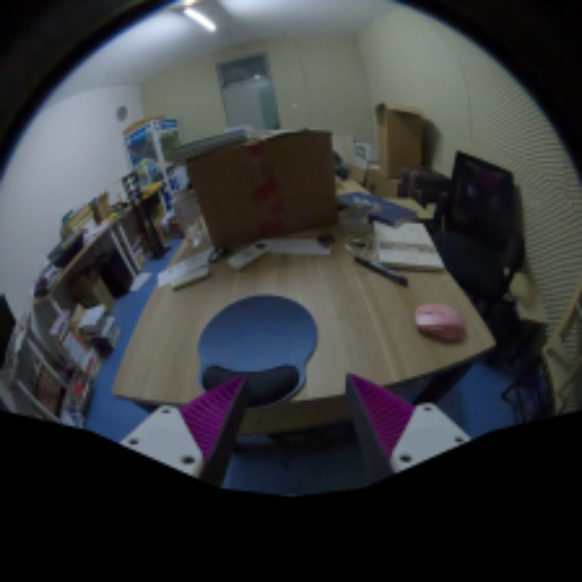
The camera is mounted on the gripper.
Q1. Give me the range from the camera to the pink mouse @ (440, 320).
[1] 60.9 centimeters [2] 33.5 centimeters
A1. 2

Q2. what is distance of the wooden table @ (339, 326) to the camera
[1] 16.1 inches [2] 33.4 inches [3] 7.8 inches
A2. 1

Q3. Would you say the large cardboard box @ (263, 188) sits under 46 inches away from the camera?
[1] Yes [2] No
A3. 1

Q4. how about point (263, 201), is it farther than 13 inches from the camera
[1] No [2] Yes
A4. 2

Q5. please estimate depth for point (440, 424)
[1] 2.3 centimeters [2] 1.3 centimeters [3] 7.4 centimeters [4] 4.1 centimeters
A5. 3

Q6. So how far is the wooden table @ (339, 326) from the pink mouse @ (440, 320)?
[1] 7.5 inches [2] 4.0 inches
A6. 1

